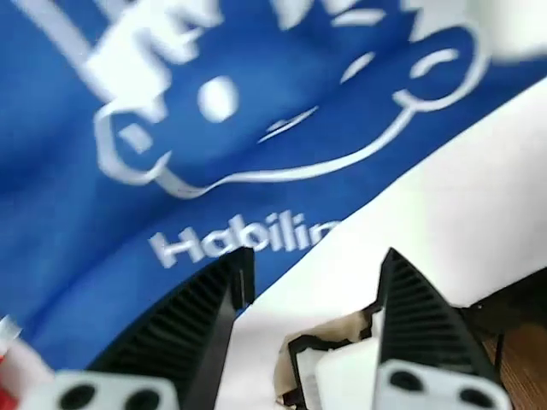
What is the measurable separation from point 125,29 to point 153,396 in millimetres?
107

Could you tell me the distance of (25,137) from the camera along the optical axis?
0.14m

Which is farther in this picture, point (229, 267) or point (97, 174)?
point (97, 174)

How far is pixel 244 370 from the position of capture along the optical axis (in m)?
0.25

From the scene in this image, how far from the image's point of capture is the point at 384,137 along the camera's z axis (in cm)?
15.4

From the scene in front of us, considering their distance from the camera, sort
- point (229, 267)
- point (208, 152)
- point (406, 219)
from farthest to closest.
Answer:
point (406, 219)
point (208, 152)
point (229, 267)

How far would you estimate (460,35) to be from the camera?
13.4cm

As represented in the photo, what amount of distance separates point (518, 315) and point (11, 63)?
290 mm

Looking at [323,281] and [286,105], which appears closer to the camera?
[286,105]

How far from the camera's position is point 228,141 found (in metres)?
0.15

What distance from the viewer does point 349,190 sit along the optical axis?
0.17 meters

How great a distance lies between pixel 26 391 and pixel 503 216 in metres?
0.30

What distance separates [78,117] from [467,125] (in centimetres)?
14.8

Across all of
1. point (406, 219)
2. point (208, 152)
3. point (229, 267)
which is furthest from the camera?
point (406, 219)

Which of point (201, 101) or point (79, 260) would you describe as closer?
point (201, 101)

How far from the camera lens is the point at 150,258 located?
0.18 metres

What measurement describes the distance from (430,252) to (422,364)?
131 mm

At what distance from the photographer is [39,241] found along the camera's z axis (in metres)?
0.17

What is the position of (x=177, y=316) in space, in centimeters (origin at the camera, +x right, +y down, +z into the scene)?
(-2.4, 2.8, 9.8)

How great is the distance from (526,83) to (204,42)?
12.0 centimetres

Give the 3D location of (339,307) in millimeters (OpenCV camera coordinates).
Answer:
(38, 58, 219)

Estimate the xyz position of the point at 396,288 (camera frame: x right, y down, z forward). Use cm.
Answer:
(3.4, 2.3, 10.6)

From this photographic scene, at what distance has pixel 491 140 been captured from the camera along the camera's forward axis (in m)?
0.16
